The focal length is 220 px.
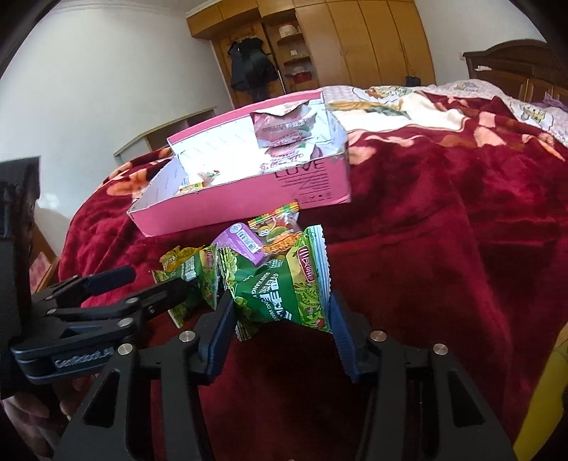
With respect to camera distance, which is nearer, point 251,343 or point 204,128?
point 251,343

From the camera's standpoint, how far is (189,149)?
33.7cm

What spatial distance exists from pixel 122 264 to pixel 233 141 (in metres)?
0.263

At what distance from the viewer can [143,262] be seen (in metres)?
0.248

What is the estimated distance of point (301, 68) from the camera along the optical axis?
2.420 m

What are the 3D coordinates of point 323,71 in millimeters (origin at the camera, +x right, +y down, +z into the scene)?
(492, -2092, 2122)

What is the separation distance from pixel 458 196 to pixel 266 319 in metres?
0.176

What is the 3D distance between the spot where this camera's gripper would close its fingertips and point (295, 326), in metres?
0.023

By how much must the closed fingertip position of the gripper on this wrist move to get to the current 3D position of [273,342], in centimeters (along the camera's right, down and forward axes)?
(-0.8, 3.1, 0.1)

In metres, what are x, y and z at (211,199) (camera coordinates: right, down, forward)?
(-0.074, -0.039, 0.209)

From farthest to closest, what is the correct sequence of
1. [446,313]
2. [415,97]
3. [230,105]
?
1. [230,105]
2. [415,97]
3. [446,313]

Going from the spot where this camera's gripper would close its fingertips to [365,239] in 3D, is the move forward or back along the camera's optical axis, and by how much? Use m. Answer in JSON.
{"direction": "forward", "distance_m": 0.043}

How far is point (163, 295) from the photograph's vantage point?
0.117 meters

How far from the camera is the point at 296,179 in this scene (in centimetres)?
18.8

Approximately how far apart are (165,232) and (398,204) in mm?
272

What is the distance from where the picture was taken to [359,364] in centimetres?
6.3

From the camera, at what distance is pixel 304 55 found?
224.8cm

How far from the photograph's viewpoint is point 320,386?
101mm

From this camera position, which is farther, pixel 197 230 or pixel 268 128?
pixel 197 230

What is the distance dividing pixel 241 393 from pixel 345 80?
3.012 meters

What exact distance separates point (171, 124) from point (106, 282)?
178.1 centimetres

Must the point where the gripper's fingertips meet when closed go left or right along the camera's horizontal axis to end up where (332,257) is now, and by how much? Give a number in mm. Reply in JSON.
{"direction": "right", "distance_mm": 37}

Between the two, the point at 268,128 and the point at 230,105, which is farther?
the point at 230,105

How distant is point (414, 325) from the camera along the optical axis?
0.326 feet

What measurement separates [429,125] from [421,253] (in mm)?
402

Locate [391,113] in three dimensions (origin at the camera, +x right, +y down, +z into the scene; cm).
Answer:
(29.5, -34.6, 48.1)

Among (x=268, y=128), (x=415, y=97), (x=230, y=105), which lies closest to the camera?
(x=268, y=128)
